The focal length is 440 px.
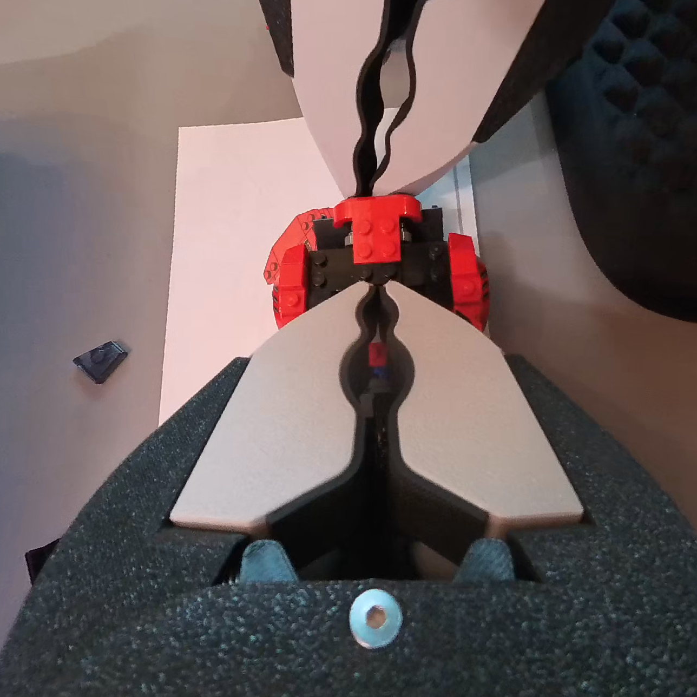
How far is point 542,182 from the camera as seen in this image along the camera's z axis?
167mm

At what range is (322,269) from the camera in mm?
152

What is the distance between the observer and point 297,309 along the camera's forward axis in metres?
0.146

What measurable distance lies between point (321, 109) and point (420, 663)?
13.7cm

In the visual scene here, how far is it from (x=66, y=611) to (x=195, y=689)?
0.074 ft

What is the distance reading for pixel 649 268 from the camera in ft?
0.466

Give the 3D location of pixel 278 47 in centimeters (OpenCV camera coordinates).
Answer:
(-1.9, -8.8, 12.1)

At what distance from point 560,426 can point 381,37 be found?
105 millimetres

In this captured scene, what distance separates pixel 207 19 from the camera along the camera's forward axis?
0.214 metres

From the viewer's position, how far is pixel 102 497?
73mm

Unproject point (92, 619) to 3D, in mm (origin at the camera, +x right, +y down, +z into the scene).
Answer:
(-31, 33, 59)

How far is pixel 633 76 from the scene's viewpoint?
149mm

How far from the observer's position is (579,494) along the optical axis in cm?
6.6

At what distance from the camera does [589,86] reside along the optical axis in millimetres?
153

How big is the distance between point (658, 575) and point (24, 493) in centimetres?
20.6

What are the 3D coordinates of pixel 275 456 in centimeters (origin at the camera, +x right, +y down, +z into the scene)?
(-1.2, 1.8, 7.7)
